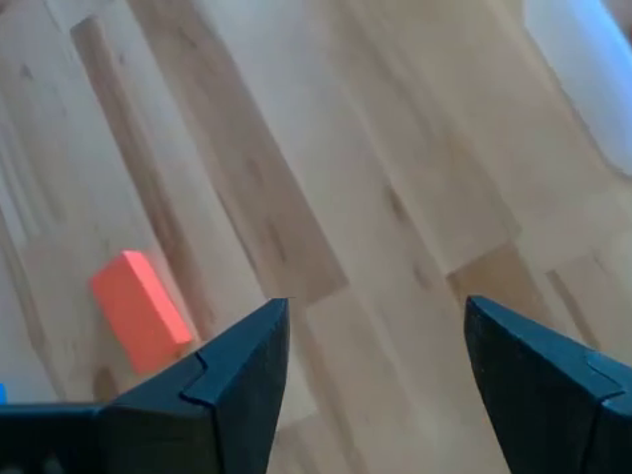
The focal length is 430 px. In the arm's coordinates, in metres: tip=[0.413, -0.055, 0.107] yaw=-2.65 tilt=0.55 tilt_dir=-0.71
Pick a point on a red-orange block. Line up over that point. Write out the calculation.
Red-orange block: pixel (151, 328)
Going straight down, the gripper lands at: (410, 309)
Gap right in the image: about -0.134 m
Gap up in the image: about -0.011 m
Image right, in the arm's axes = (cos(yaw), sin(yaw)) = (cos(-2.65), sin(-2.65)) = (-0.882, -0.472)
Image up, in the arm's axes = (-sin(yaw), cos(yaw)) = (0.472, -0.882)
Move = gap right * image right + gap up * image up = -0.134 * (-0.882, -0.472) + (-0.011) * (0.472, -0.882) = (0.113, 0.073) m
Goal = tip + move = (0.413, -0.055) + (0.113, 0.073) = (0.526, 0.018) m
Distance to move = sqrt(0.113^2 + 0.073^2) = 0.135 m
Already lined up (within 0.02 m)? 0.135 >= 0.02, so no
